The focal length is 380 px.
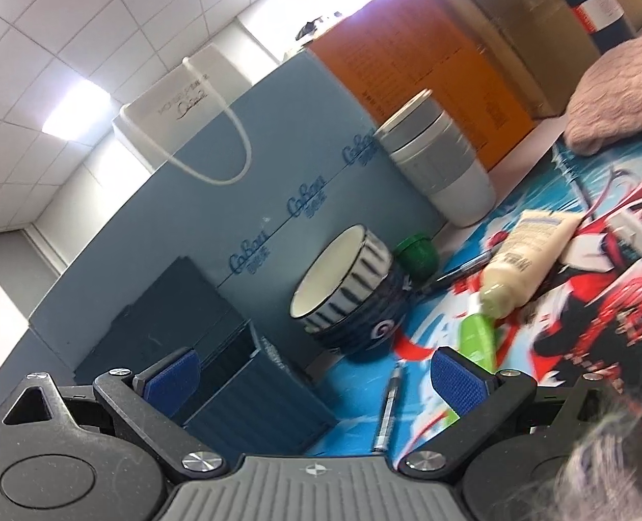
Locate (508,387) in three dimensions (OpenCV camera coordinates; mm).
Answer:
(46, 31, 81)

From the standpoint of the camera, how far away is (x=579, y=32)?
382 millimetres

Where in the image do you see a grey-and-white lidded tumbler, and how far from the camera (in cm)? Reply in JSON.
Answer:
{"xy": [438, 162], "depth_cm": 36.6}

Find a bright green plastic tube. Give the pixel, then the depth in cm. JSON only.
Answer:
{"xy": [477, 340], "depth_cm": 22.6}

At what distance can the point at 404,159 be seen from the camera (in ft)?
1.252

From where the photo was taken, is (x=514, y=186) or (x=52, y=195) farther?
(x=52, y=195)

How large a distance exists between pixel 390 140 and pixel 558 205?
182 millimetres

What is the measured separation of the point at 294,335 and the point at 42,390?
35.4 cm

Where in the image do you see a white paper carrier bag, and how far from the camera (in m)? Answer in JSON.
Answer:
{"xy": [175, 111], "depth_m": 0.389}

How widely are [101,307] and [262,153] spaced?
246 millimetres

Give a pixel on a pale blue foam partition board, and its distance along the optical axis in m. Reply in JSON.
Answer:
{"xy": [276, 167], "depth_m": 0.400}

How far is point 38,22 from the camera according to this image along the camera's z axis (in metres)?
1.430

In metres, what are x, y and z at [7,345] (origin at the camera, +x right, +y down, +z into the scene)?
(-2.479, 0.673, 2.194)

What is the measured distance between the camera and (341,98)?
41.1 centimetres

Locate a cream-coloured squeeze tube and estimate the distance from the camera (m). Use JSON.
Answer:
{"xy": [525, 264], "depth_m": 0.230}

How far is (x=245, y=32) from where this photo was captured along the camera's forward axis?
3610mm

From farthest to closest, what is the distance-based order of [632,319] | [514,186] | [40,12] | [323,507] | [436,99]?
1. [40,12]
2. [436,99]
3. [514,186]
4. [632,319]
5. [323,507]

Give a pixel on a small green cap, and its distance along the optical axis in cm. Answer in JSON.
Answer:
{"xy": [416, 253], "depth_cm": 37.3}

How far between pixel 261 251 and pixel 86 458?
0.357 meters

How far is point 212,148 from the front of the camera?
1.258 ft

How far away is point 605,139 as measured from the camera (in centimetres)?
27.7

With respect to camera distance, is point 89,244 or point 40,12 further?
point 40,12

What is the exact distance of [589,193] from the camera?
26.5 centimetres
